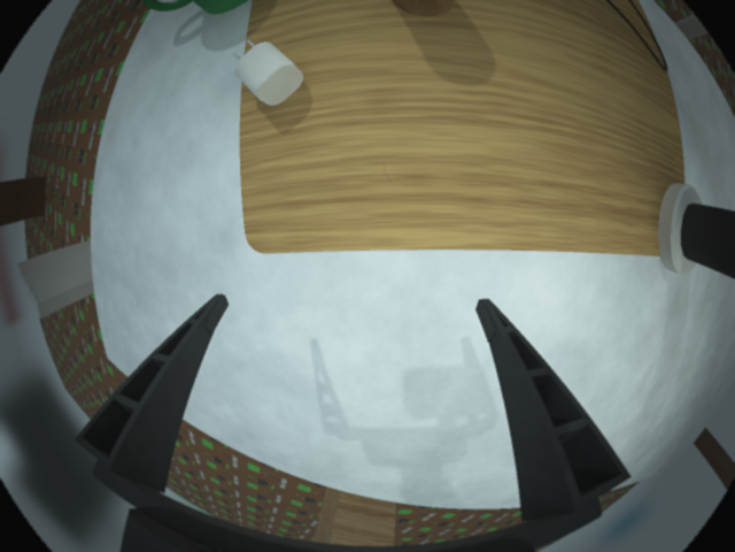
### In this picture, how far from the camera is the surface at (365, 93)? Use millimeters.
The surface at (365, 93) sits about 136 mm away.

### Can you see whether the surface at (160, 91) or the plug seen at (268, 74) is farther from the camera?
The surface at (160, 91) is further away.

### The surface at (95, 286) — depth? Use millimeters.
217 mm, roughly.

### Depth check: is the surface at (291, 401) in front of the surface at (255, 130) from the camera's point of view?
No.

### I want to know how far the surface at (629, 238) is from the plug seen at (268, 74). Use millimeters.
Looks like 288 mm.

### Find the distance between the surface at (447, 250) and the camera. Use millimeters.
161 mm from the camera.

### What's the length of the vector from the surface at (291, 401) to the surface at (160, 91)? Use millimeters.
I get 319 mm.

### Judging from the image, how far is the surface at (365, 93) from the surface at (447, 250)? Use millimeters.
114 mm

